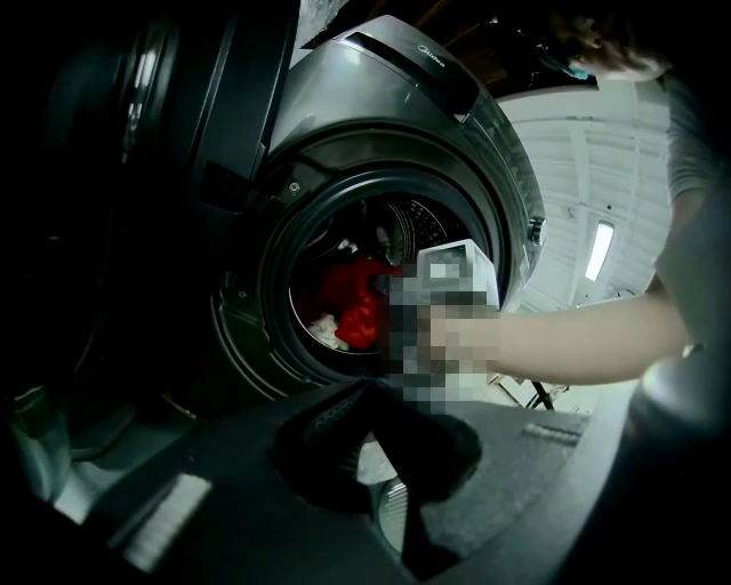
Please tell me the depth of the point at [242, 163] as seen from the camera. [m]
Roughly 0.086 m from the viewpoint.

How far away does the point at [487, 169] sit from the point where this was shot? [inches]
Roughly 7.4 in.

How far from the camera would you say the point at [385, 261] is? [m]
It's about 0.681 m away.

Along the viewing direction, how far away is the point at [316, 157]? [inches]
Somewhere near 5.7 in.

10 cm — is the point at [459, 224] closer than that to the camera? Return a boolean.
False

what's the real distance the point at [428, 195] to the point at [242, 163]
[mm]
Best guess: 201 mm.

